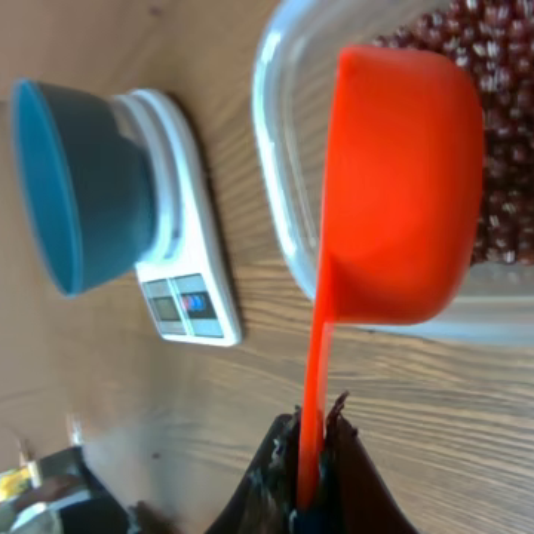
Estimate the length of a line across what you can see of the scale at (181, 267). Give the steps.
Real size ~ 21.1 cm
Edge pixels: (139, 91), (198, 342)
Size in the image = sqrt((198 - 139)**2 + (342 - 91)**2) = 258 px
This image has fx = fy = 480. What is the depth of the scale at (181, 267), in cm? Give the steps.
Depth = focal length * real size / size in the image = 480 * 21.1 / 258 = 39.3 cm
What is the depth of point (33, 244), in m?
1.051
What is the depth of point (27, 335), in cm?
104.2
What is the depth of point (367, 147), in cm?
9.2
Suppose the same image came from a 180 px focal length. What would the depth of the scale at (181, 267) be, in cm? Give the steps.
Depth = focal length * real size / size in the image = 180 * 21.1 / 258 = 14.7 cm
